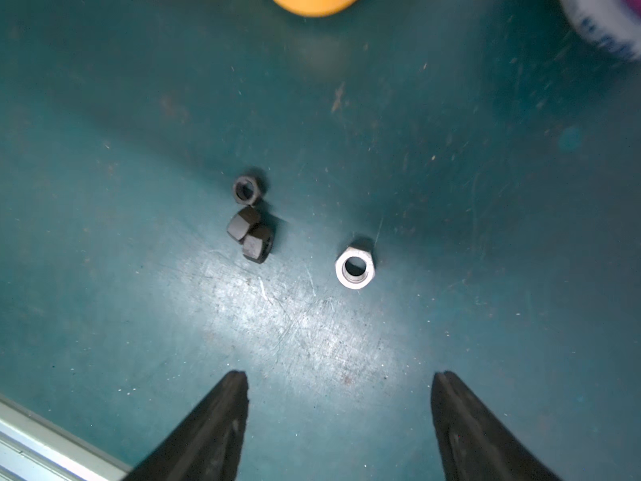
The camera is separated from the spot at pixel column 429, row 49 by 160 mm.
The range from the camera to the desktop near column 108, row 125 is 196 mm.
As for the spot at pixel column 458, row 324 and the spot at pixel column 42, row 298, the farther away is the spot at pixel column 42, row 298.
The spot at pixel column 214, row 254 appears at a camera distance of 194 mm.
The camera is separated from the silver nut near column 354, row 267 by 179 mm.
